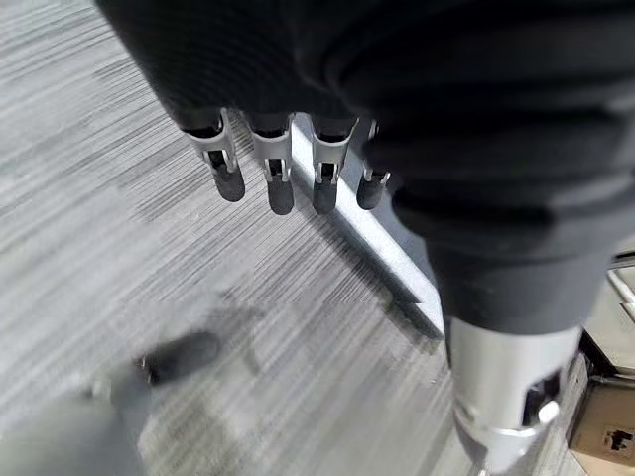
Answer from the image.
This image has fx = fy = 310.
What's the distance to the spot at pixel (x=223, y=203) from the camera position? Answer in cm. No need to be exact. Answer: 56cm
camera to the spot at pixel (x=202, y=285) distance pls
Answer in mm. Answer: 521mm
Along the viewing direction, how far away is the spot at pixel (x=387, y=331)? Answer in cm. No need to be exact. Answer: 60cm
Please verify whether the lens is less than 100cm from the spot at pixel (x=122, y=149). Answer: Yes
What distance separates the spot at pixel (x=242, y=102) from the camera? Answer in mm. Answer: 80mm
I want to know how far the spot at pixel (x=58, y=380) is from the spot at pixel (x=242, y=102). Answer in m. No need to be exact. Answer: 0.55m
